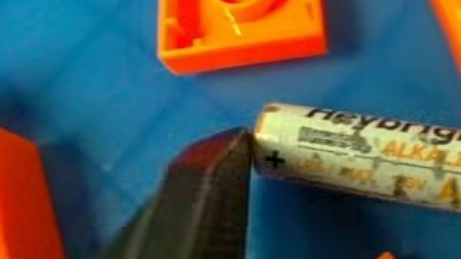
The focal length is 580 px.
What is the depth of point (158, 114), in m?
0.12
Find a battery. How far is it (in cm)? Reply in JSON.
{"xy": [423, 164], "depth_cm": 9.5}
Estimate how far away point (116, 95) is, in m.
0.12
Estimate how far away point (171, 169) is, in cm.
8.4
